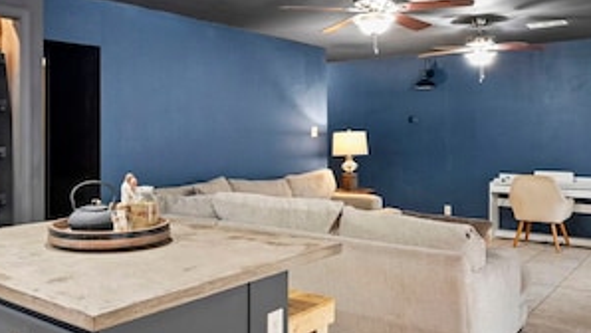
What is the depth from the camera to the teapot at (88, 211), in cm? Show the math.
Edges: (91, 178), (91, 231)
Actual size across the view ≈ 18.9 cm
Size in the image = 231 − 178 = 53 px
Focal length ≈ 580 px
Depth = focal length × actual size ÷ size in the image = 580 × 18.9 ÷ 53 = 206.8 cm
